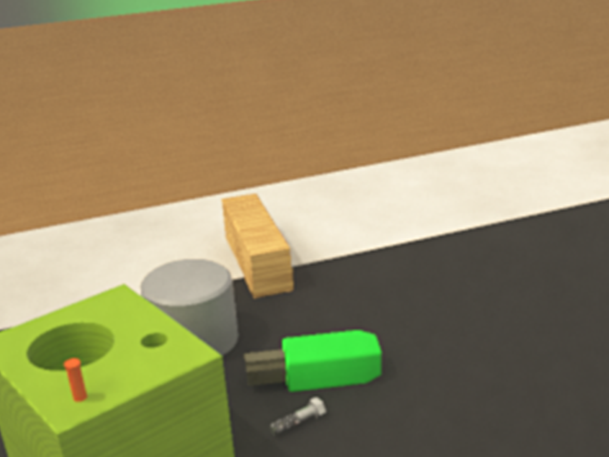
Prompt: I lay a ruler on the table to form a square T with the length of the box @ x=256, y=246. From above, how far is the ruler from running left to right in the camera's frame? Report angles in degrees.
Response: about 15 deg

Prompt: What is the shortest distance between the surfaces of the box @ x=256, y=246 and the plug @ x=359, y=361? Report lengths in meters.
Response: about 0.055 meters

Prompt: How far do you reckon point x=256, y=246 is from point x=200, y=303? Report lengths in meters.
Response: about 0.058 meters

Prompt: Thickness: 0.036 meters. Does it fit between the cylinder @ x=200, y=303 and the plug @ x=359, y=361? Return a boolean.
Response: false

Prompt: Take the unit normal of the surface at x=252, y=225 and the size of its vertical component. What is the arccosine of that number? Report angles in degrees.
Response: about 0 deg

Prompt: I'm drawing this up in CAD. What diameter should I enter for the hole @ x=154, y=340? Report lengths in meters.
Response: about 0.009 meters

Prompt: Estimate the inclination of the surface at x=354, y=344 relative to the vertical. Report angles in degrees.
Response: about 89 deg

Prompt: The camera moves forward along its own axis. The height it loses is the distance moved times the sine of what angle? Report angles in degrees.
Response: about 27 deg

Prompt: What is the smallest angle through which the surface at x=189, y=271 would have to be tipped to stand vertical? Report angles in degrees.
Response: about 90 deg

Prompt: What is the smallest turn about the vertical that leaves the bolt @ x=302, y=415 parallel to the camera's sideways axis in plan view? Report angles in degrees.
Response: about 34 deg

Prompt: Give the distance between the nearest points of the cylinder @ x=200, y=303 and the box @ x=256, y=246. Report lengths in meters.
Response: about 0.021 meters

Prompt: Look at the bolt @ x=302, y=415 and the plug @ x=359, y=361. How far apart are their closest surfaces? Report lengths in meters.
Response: about 0.010 meters

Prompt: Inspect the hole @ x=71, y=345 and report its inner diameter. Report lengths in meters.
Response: about 0.027 meters

